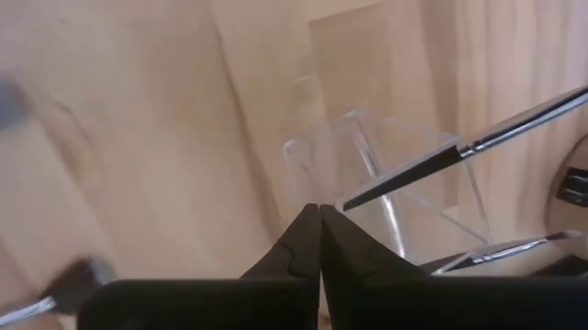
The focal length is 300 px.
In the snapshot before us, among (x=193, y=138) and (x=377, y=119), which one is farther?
(x=377, y=119)

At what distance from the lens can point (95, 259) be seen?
6.49 inches

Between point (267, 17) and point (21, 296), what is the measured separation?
19.8 cm

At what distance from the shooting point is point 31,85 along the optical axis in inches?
5.20

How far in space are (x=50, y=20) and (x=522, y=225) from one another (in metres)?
0.352

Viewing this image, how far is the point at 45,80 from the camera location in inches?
5.23

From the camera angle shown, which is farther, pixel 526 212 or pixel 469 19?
pixel 526 212

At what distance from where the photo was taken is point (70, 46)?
0.132 metres

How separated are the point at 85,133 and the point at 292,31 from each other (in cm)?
11.5

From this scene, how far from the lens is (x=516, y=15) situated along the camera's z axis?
190mm

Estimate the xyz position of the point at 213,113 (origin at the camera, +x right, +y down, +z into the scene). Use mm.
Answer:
(-41, -28, 158)

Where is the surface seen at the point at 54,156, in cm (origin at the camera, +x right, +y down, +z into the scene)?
(-11.5, -0.5, 14.3)

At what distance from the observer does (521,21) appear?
0.192 meters

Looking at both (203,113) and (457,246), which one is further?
(457,246)

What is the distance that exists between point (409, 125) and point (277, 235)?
4.38 inches

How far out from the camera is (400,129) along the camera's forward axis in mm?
193

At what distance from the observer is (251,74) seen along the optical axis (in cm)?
15.7

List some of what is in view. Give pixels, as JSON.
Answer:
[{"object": "clear holder", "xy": [393, 220]}]
